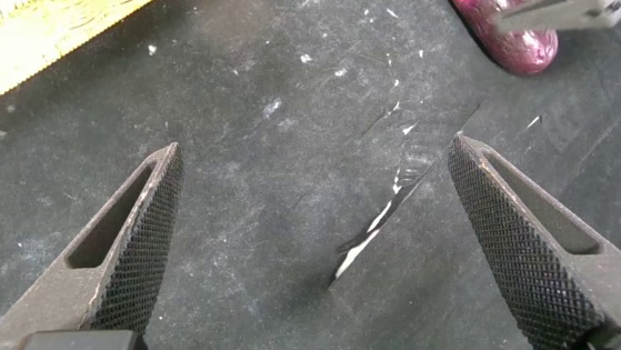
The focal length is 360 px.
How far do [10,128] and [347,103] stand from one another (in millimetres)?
221

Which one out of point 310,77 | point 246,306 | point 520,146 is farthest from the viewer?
point 520,146

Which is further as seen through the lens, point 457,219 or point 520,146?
point 520,146

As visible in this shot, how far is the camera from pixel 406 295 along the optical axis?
0.28 m

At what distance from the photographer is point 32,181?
20.4cm

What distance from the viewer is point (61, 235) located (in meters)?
0.21

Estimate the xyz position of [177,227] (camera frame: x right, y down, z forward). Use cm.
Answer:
(-8.7, 3.4, 22.9)

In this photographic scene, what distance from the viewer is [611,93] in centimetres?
36.5

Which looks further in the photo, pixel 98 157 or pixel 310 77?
pixel 310 77

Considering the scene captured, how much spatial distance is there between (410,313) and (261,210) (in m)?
0.14

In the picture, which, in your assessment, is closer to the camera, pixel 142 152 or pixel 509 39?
pixel 142 152

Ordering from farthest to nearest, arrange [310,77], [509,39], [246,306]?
[509,39], [310,77], [246,306]

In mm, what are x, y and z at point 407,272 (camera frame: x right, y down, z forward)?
(73, 74, 280)

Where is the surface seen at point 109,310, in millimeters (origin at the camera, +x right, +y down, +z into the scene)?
(-41, 27, 70)

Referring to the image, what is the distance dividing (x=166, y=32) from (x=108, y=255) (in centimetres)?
20.2

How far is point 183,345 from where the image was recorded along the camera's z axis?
22.5cm

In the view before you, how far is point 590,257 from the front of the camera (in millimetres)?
79

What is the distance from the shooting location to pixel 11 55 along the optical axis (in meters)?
0.18

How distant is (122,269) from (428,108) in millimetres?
270

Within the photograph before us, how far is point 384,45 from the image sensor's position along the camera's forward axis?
28.9cm

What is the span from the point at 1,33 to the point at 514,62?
35.0 centimetres

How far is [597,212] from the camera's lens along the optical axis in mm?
348

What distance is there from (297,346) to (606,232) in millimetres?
307
